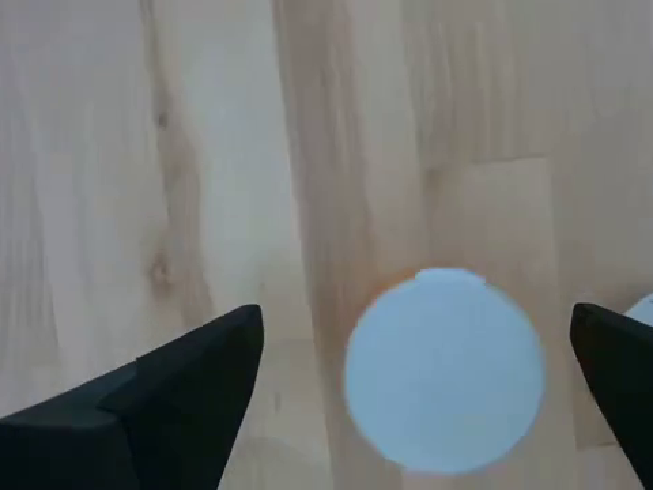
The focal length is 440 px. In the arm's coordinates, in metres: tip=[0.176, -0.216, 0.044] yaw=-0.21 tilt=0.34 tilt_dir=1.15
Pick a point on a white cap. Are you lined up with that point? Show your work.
White cap: pixel (445, 376)
Going straight down, the gripper lands at: (421, 326)
Error right in the picture ~ 0.004 m
Error up in the picture ~ -0.010 m
Picture right, in the arm's axes = (cos(yaw), sin(yaw)) = (cos(-0.21), sin(-0.21)) = (0.978, -0.208)
Picture up, in the arm's axes = (-sin(yaw), cos(yaw)) = (0.208, 0.978)
Move = error right * picture right + error up * picture up = 0.004 * (0.978, -0.208) + (-0.010) * (0.208, 0.978) = (0.002, -0.011) m
Target = tip + move = (0.176, -0.216) + (0.002, -0.011) = (0.178, -0.227) m
Distance to move = sqrt(0.002**2 + (-0.011)**2) = 0.011 m
Lined up (within 0.02 m)? 0.011 < 0.02, so yes
